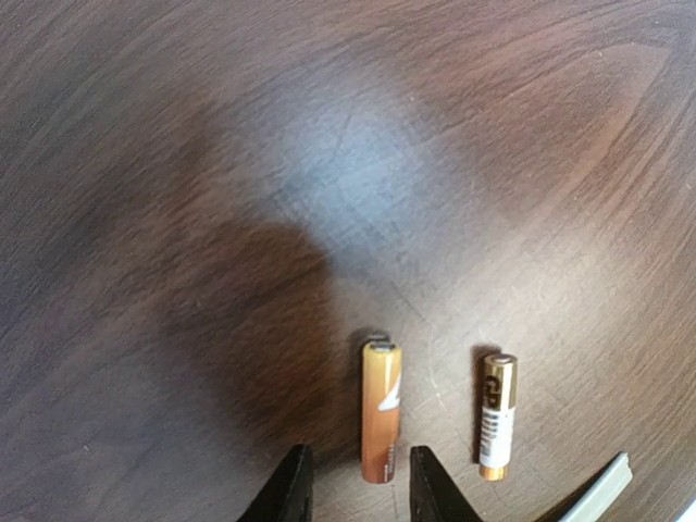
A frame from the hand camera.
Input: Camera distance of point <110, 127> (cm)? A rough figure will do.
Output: roughly 9 cm
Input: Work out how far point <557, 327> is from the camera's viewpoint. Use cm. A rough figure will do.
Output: roughly 11 cm
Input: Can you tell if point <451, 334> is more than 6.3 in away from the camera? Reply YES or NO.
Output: NO
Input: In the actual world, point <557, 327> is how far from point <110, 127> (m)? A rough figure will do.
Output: roughly 0.15 m
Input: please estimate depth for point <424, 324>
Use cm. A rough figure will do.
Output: roughly 10 cm
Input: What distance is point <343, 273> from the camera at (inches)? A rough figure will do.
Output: roughly 4 in
